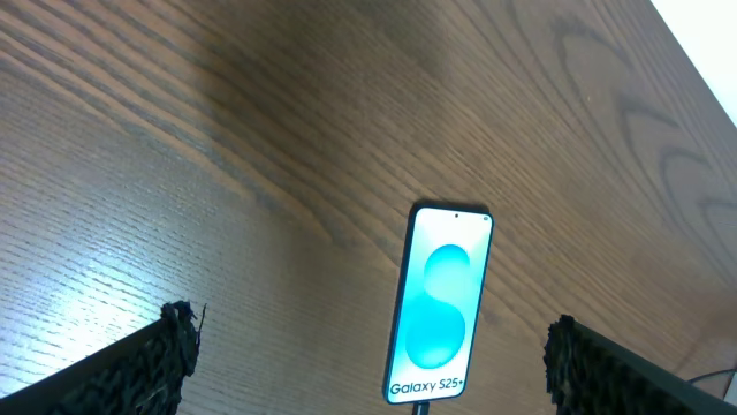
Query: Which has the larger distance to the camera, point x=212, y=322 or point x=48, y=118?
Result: point x=212, y=322
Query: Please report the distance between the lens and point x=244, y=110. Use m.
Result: 0.226 m or so.
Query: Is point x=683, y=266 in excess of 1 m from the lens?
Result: No
